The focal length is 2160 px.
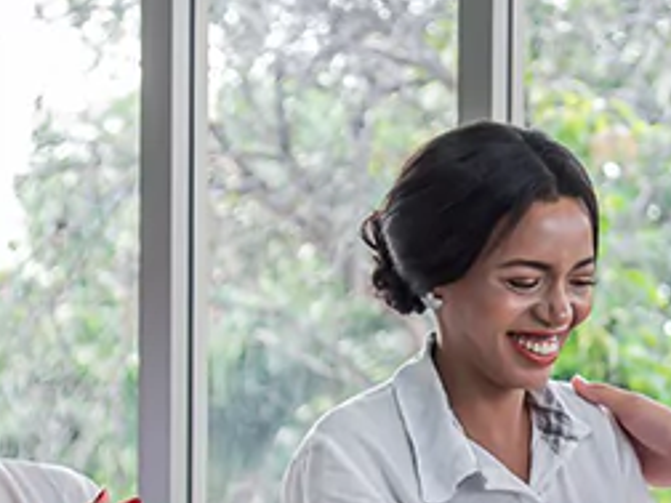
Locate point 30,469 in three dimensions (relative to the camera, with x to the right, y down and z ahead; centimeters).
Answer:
(-31, 22, 221)

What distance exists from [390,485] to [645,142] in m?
1.43

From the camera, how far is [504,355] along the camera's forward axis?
2.37 m

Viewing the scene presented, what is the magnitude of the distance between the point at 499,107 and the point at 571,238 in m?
1.34

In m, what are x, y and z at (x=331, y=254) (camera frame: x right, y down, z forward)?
(-0.01, 0.01, 3.85)

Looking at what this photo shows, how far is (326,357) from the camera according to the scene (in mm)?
3849

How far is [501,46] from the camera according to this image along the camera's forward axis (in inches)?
145

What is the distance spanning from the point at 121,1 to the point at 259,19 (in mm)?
279

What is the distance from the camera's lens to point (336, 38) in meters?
3.87

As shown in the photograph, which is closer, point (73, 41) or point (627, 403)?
point (627, 403)

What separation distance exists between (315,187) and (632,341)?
649 millimetres

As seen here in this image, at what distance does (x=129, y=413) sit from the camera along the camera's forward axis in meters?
3.95

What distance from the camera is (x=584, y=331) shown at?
3.63 m

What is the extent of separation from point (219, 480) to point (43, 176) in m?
0.66

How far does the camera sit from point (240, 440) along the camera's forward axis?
3895 mm

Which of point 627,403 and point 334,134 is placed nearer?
point 627,403

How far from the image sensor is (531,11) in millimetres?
3728

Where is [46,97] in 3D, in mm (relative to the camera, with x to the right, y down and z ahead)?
(-537, -286, 4068)

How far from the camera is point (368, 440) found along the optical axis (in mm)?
2355

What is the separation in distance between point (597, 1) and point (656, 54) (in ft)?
0.46
